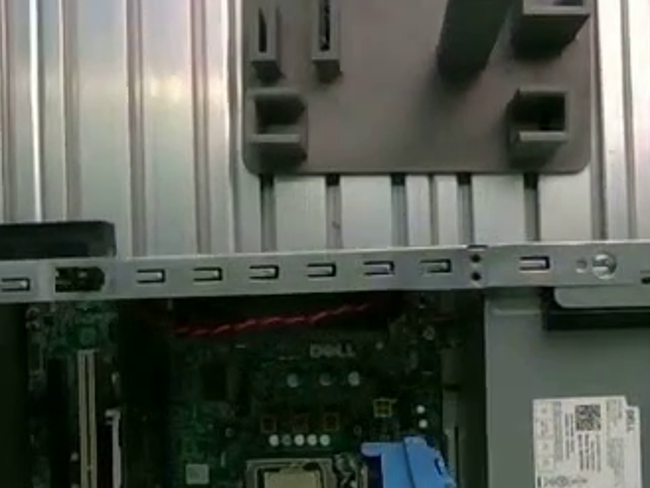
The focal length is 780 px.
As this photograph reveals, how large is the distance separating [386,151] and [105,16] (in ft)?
0.627

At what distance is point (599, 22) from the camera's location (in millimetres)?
473

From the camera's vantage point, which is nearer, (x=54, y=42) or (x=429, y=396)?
(x=429, y=396)

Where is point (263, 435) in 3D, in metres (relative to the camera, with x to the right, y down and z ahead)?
(-0.036, 0.112, 0.451)

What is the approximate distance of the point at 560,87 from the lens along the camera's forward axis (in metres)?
0.425

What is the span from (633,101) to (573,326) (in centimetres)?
22.1

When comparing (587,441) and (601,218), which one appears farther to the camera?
(601,218)

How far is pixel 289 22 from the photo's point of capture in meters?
0.478

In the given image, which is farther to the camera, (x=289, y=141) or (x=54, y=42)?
(x=54, y=42)

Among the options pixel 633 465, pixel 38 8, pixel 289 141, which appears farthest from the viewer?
pixel 38 8

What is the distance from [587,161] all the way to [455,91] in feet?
0.291

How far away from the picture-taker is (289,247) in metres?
0.474

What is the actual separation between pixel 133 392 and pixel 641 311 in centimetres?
25.0

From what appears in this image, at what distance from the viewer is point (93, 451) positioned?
1.465ft

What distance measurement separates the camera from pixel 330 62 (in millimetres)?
457

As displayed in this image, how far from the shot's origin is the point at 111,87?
49.4 cm

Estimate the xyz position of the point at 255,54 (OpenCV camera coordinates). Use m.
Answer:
(-0.039, -0.107, 0.457)

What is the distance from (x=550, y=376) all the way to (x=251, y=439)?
20.7 cm

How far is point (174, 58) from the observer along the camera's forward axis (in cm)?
49.2

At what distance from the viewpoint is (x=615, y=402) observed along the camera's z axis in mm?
301

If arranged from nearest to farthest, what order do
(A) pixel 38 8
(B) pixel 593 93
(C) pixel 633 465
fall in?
(C) pixel 633 465, (B) pixel 593 93, (A) pixel 38 8

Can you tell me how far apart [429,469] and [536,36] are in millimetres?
322

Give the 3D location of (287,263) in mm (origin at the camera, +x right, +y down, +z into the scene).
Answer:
(-14, 8, 303)
